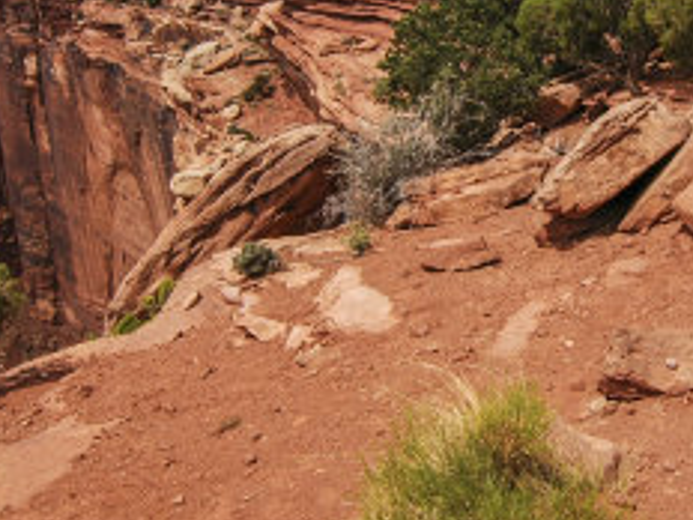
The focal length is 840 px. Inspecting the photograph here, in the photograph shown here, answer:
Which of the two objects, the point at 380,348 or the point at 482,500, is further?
the point at 380,348

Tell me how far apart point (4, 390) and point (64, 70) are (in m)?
23.8

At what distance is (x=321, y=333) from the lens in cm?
752

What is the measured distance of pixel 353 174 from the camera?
10807 mm

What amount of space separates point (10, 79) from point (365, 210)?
28.2 meters

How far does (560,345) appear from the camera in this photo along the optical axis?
18.1ft

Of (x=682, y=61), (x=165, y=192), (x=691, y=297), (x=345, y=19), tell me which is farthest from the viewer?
(x=165, y=192)

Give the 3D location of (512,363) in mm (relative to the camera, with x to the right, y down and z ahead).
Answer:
(1129, 677, 5586)

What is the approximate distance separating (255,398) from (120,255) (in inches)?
922

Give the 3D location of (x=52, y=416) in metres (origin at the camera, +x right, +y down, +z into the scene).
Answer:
(-2.36, 1.26, 7.87)

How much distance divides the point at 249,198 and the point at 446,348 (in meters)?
6.91

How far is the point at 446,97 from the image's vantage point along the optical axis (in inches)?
442

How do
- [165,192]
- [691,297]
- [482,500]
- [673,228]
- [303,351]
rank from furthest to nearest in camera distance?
[165,192] > [303,351] > [673,228] > [691,297] > [482,500]

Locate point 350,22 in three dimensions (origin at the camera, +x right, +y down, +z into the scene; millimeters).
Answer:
(179, -5864, 20403)

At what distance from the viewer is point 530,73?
1127 centimetres

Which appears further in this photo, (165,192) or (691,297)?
(165,192)

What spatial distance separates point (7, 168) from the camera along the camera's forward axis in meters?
37.5

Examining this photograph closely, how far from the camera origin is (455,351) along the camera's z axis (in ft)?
20.2

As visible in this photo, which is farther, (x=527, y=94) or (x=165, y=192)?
(x=165, y=192)

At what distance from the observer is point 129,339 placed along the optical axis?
373 inches

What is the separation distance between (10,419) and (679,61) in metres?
8.15

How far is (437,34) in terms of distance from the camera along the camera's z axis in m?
12.4

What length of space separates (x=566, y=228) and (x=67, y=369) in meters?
5.26
